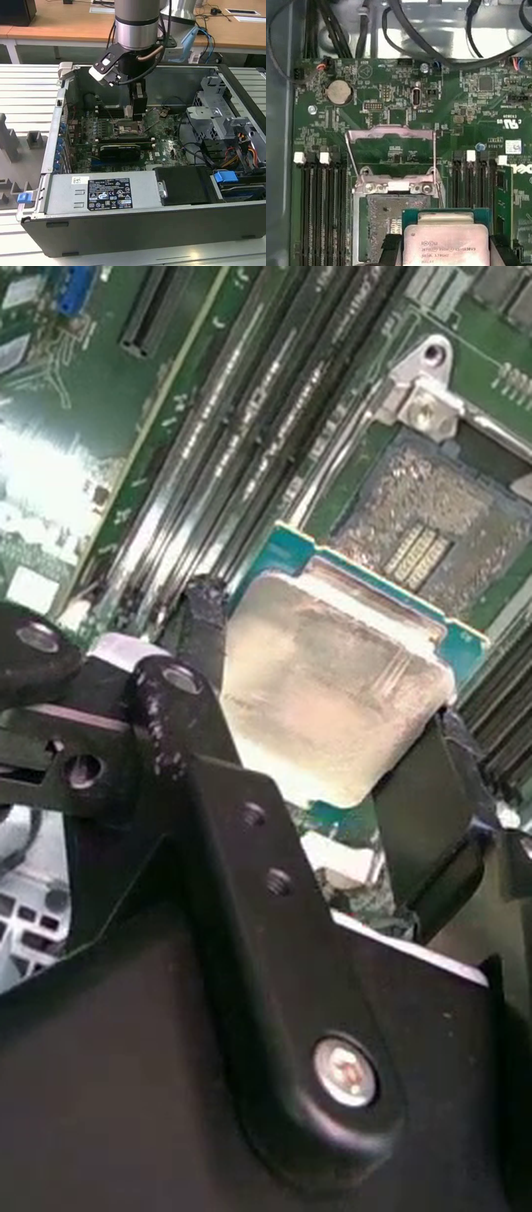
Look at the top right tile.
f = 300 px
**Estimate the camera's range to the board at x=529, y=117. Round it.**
Estimated at 24 centimeters.

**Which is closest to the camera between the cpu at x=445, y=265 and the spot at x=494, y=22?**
The cpu at x=445, y=265 is nearer.

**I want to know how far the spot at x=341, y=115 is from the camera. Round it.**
It's 26 centimeters away.

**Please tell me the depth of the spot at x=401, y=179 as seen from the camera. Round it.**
It's roughly 24 centimeters from the lens.

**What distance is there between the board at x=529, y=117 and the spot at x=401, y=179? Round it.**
Around 12 centimeters.

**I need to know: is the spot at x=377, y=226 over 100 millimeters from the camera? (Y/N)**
Y

